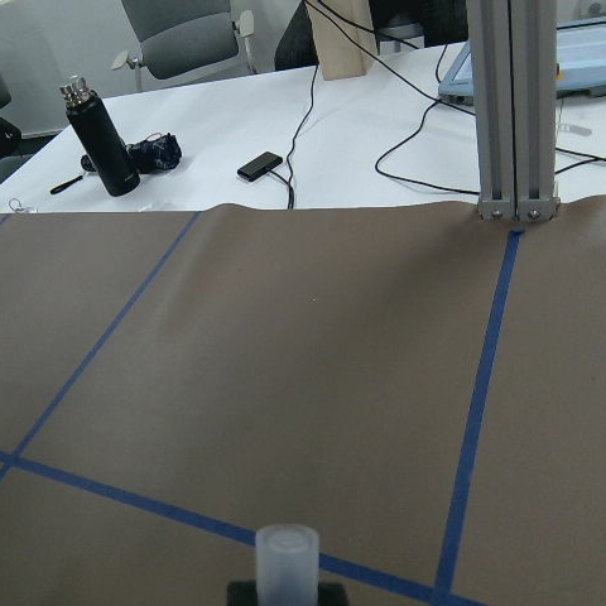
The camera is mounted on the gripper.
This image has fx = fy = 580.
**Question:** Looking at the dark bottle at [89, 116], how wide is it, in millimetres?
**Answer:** I'd say 66 mm.

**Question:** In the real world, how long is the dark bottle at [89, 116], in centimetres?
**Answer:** It comes to about 22.7 cm.

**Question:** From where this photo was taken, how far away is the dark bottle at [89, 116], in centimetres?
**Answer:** Its depth is about 105.5 cm.

